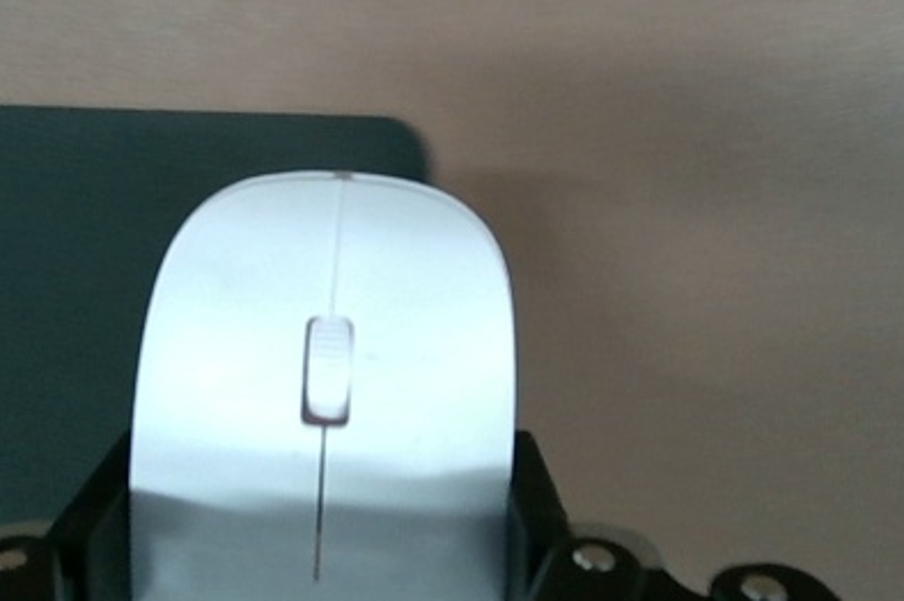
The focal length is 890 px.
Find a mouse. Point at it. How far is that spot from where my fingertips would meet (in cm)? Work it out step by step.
Where the fingertips would meet: at (325, 504), depth ≈ 16.4 cm
Mouse: at (324, 381), depth ≈ 12.4 cm
Ahead = object depth - fingertip depth = 12.4 - 16.4 = -4.0 cm
Right of the fingertips ≈ 0.2 cm
Down from the fingertips ≈ -3.2 cm
Distance = √(ahead² + right² + down²) = √((-4.0)² + 0.2² + (-3.2)²) = 5.1 cm
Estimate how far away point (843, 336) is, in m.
0.197
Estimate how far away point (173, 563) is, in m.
0.125
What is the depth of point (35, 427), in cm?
21.1
